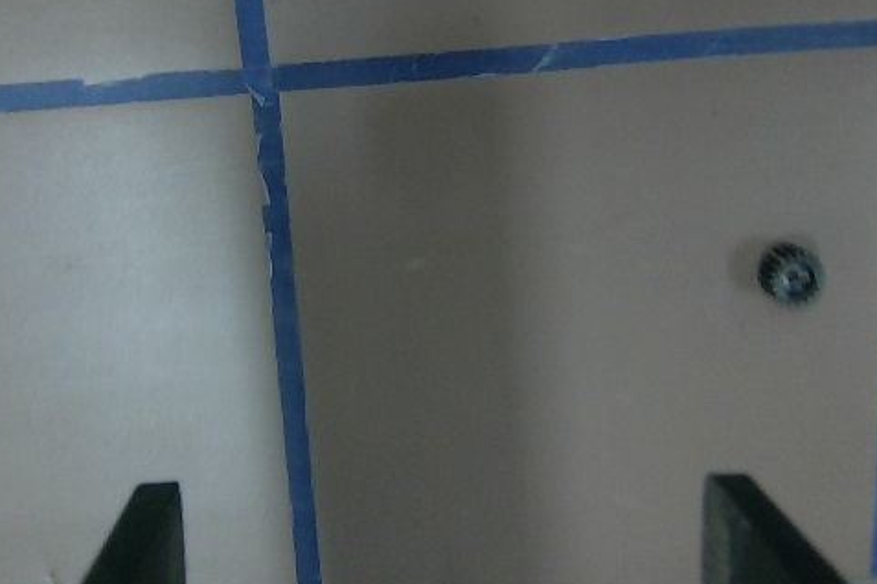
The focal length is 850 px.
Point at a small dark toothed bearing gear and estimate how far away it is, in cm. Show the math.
Pixel: (789, 269)
Edge pixels: (762, 261), (820, 289)
Apparent size = √((820 − 762)² + (289 − 261)²) = 64 px
Physical size ≈ 2.6 cm
Distance = focal length × physical size / apparent size = 850 × 2.6 / 64 = 34.5 cm
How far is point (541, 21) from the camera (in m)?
0.31
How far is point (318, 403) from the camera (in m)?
0.34
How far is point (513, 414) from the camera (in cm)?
34.1
